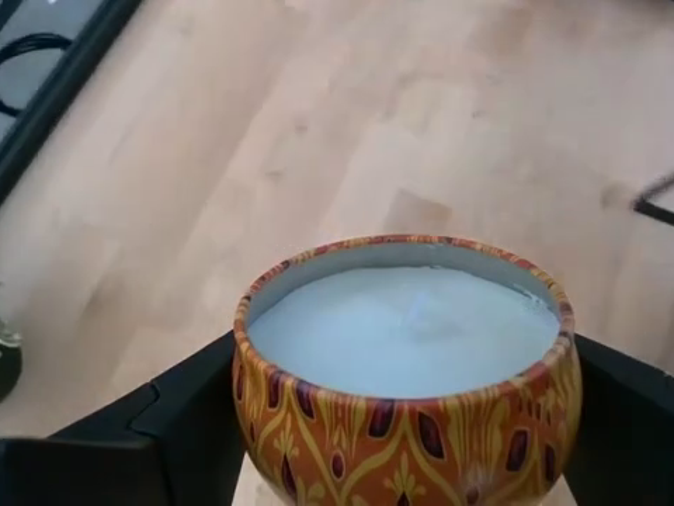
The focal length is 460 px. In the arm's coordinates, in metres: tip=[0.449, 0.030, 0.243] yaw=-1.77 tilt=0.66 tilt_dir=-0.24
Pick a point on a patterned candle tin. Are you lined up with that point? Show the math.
Patterned candle tin: pixel (406, 368)
Spot straight below the gripper: (385, 336)
Error right in the picture ≈ 0.000 m
Error up in the picture ≈ -0.010 m
Picture right, in the arm's axes = (cos(yaw), sin(yaw)) = (cos(-1.77), sin(-1.77)) = (-0.198, -0.980)
Picture up, in the arm's axes = (-sin(yaw), cos(yaw)) = (0.980, -0.198)
Move = error right × picture right + error up × picture up = 0.000 × (-0.198, -0.980) + (-0.010) × (0.980, -0.198) = (-0.010, 0.002) m
Goal = tip + move = (0.449, 0.030) + (-0.010, 0.002) = (0.439, 0.032) m
Distance to move = √((-0.010)² + 0.002²) = 0.010 m
Lined up (within 0.02 m)? 0.010 < 0.02, so yes
